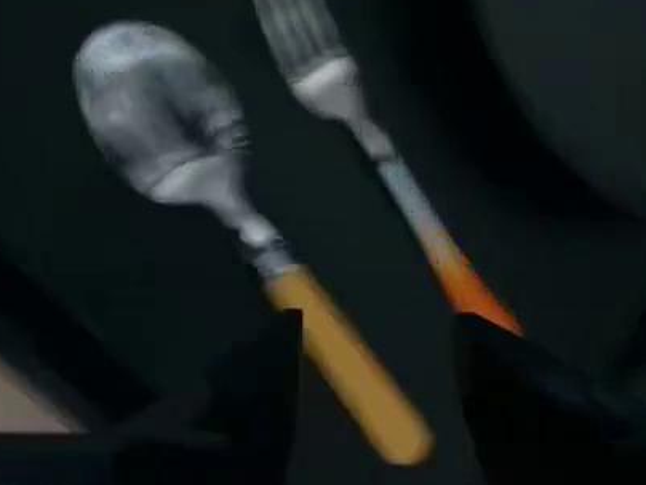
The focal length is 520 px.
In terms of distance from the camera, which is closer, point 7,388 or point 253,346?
point 253,346

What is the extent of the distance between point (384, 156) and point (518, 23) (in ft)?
0.278

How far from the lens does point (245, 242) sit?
197mm

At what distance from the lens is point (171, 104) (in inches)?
7.07

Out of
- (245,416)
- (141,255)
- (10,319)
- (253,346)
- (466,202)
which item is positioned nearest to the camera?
(245,416)

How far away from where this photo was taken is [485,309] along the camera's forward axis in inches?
8.95

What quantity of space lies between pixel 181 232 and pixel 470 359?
12.7 cm

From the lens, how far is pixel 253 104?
0.196 meters

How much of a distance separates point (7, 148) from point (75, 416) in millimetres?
90

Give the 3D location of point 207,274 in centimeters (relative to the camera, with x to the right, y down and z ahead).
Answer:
(-4.3, 1.2, 19.4)

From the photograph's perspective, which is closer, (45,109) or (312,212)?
(45,109)

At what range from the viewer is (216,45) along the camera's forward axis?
0.626ft

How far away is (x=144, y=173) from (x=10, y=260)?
0.052m

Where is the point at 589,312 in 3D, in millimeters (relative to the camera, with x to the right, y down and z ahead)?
(131, 35, 250)

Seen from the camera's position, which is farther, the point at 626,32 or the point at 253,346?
the point at 626,32

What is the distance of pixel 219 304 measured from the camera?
0.642 feet

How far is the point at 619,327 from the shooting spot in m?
0.256

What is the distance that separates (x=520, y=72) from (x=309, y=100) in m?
0.093

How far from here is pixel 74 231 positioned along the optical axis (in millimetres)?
179

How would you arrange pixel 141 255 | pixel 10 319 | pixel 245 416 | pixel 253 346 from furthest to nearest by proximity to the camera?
1. pixel 141 255
2. pixel 10 319
3. pixel 253 346
4. pixel 245 416

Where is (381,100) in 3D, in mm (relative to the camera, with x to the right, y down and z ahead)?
(24, -58, 211)

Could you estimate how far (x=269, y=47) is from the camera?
196 mm

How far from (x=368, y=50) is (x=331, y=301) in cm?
10.2
